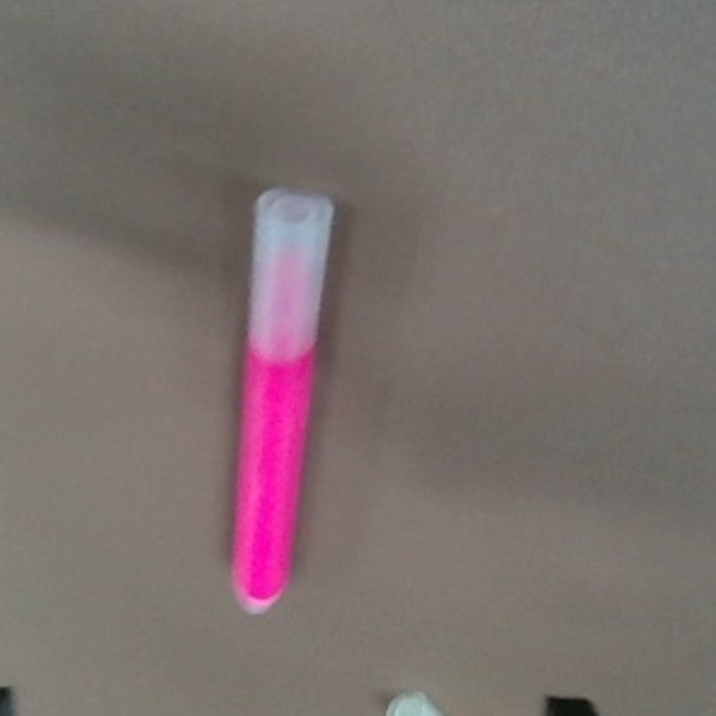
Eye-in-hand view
Tell me the distance from the camera to the pink marker seen at (290, 219). Answer in centimetres.
19.6 centimeters.
Let's figure out how wide the pink marker seen at (290, 219) is. Answer in centimetres.
1.6 centimeters.
